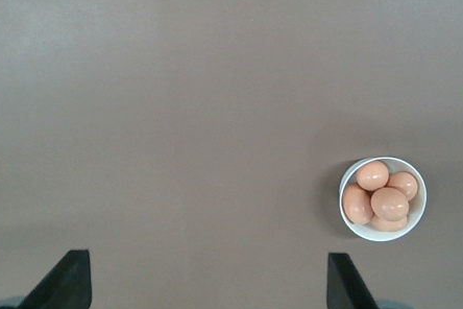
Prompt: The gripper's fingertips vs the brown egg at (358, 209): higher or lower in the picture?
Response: lower

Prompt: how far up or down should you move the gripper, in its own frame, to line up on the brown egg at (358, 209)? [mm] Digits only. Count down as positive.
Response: 109

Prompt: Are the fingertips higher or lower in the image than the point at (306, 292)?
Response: higher

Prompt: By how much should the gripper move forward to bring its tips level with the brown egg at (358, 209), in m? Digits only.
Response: 0.360

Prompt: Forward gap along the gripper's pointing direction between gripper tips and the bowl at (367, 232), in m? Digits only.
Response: 0.369

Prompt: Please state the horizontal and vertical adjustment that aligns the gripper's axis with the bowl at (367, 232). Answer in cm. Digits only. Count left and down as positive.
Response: (-18.9, 14.5)

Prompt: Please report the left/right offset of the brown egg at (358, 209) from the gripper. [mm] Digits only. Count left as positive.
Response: -172

